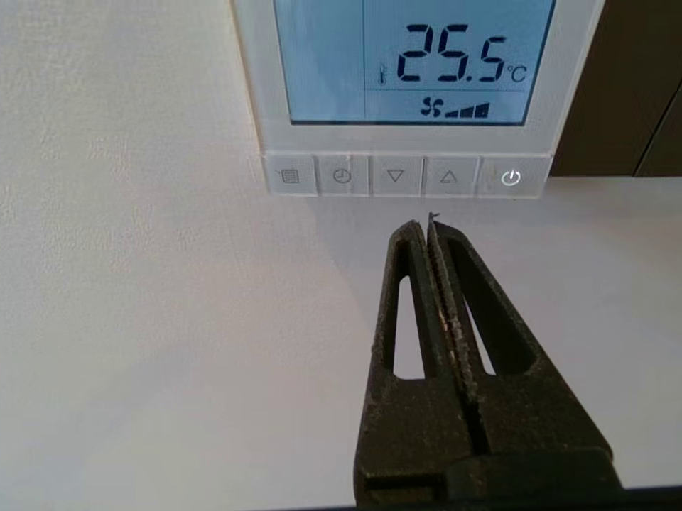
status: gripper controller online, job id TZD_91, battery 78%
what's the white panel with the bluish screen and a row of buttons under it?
a wall thermostat
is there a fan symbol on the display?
yes, there is
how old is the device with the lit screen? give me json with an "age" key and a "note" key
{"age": null, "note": "can't tell its age from a photo"}
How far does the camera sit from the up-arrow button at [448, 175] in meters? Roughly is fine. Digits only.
0.13
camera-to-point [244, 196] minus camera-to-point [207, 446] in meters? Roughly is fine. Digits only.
-0.15
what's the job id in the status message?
the job id is TZD_91.
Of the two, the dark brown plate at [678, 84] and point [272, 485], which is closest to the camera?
dark brown plate at [678, 84]
